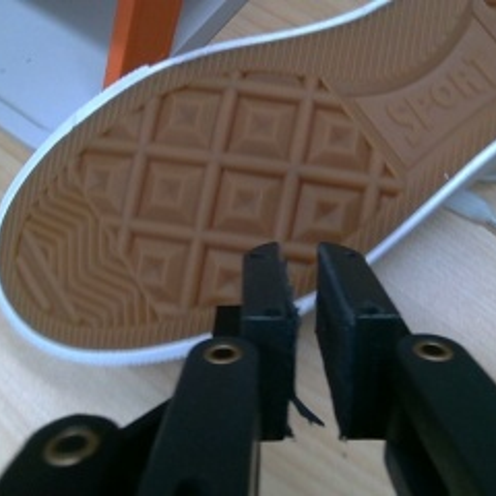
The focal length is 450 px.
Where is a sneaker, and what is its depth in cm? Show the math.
Position in the image: (296, 139)
Edges: (303, 28), (384, 248)
Span in pixels = sqrt((384 - 303)^2 + (248 - 28)^2) = 234 px
True span: about 7.4 cm
Distance from the camera = focal length * true span / span in pixels = 450 * 7.4 / 234 = 14.2 cm
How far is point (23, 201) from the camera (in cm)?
14.8
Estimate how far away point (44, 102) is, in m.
0.194
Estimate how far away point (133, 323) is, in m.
0.137
